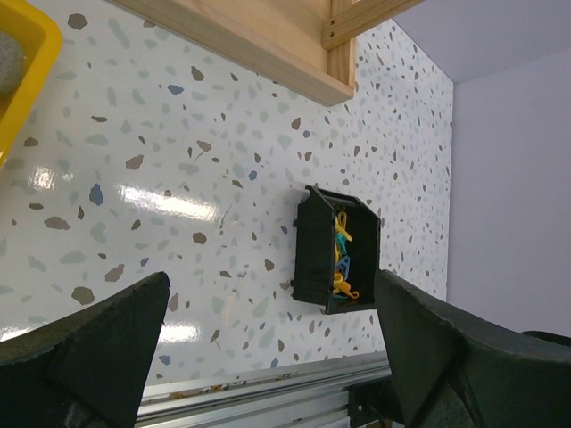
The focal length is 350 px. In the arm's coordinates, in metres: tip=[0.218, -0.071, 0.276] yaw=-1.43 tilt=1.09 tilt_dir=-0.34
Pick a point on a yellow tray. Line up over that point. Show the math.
Yellow tray: at (38, 35)
Spot straight below the gripper: (100, 252)
Error right in the image ≈ -0.064 m
Error up in the image ≈ 0.175 m
Image right, in the arm's axes = (cos(yaw), sin(yaw)) = (cos(-1.43), sin(-1.43)) = (0.140, -0.990)
Image up, in the arm's axes = (-sin(yaw), cos(yaw)) = (0.990, 0.140)
Move = error right * image right + error up * image up = -0.064 * (0.140, -0.990) + 0.175 * (0.990, 0.140) = (0.164, 0.088) m
Goal = tip + move = (0.218, -0.071) + (0.164, 0.088) = (0.382, 0.017) m
Length of the move = sqrt(0.164^2 + 0.088^2) = 0.186 m
Already lined up (within 0.02 m)? 0.186 >= 0.02, so no
